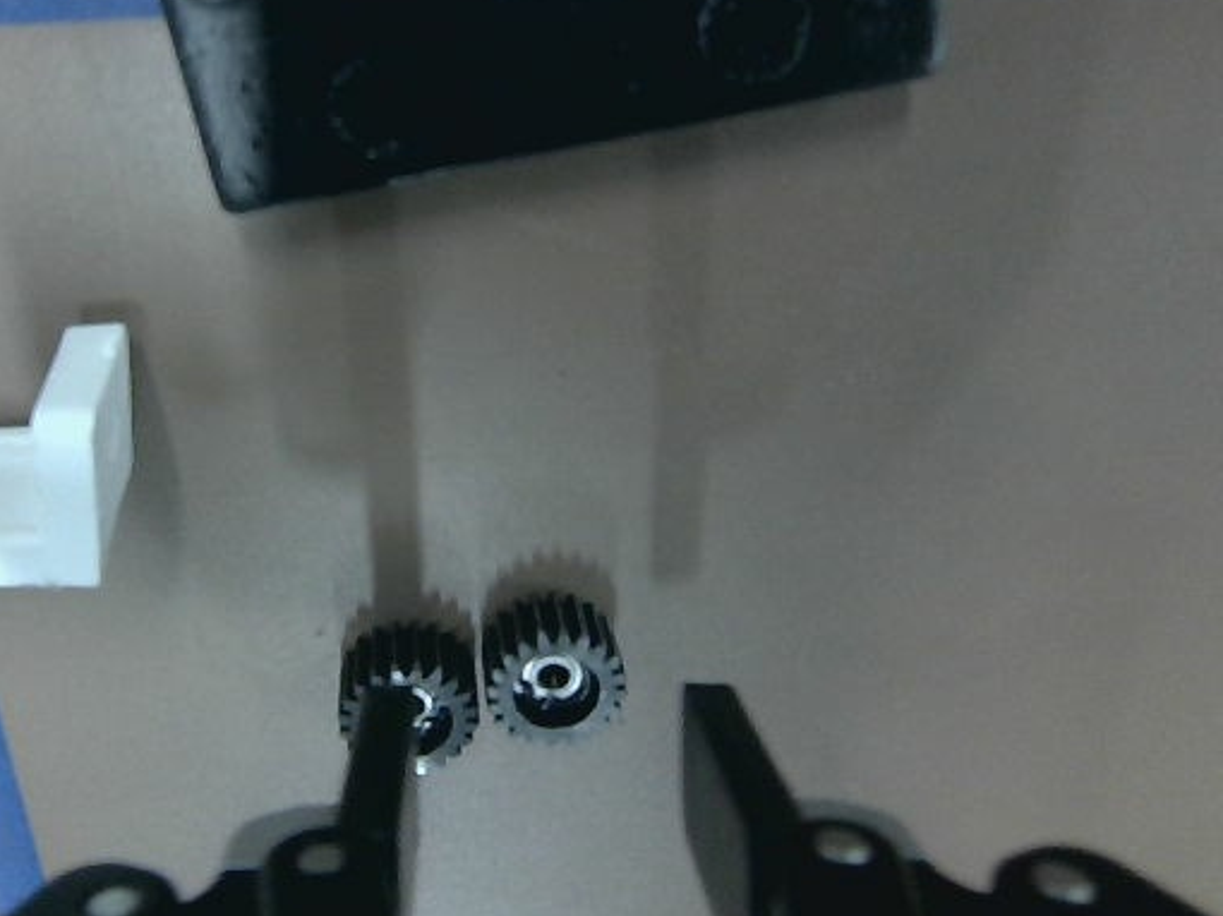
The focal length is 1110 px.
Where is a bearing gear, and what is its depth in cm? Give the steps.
Position in the image: (555, 672)
Edge pixels: (546, 595), (562, 740)
Size in pixels = sqrt((562 - 546)^2 + (740 - 595)^2) = 146 px
Actual size: about 2.3 cm
Depth = focal length * actual size / size in pixels = 1110 * 2.3 / 146 = 17.5 cm
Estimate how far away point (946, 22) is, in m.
0.142
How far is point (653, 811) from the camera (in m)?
0.195
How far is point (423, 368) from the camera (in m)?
0.158
